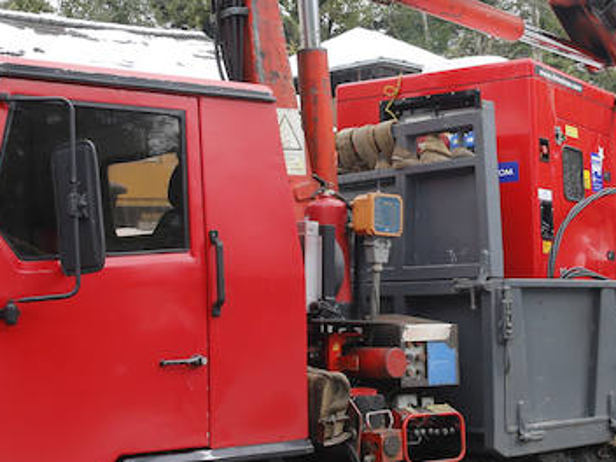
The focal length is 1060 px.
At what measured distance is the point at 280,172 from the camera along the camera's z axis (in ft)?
13.9

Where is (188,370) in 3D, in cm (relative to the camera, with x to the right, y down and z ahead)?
(-43, 50, 381)

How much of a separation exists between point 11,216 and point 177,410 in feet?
2.97

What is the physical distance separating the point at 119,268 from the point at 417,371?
152cm

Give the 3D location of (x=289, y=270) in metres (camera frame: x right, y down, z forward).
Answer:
(-0.07, 0.15, 4.16)

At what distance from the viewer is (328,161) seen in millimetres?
5229

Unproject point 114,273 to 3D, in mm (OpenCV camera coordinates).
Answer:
(-672, 149, 3665)

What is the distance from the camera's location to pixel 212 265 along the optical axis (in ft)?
12.9

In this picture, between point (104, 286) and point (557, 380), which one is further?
point (557, 380)

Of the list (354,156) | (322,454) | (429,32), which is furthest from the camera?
(429,32)

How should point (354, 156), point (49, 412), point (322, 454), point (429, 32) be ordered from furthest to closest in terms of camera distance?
point (429, 32), point (354, 156), point (322, 454), point (49, 412)

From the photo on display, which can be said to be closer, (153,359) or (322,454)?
(153,359)

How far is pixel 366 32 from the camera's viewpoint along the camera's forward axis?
928 inches

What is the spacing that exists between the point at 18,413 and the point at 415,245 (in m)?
2.55

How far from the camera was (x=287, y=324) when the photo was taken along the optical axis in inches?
163

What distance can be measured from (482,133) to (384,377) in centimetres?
138

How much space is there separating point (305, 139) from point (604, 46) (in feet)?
10.2

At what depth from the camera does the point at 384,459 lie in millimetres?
4294

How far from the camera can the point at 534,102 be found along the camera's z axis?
19.3 ft

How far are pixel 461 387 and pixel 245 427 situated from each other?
1.31m

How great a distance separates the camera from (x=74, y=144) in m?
3.43

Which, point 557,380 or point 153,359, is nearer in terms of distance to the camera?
point 153,359

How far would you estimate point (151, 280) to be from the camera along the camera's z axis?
3765mm
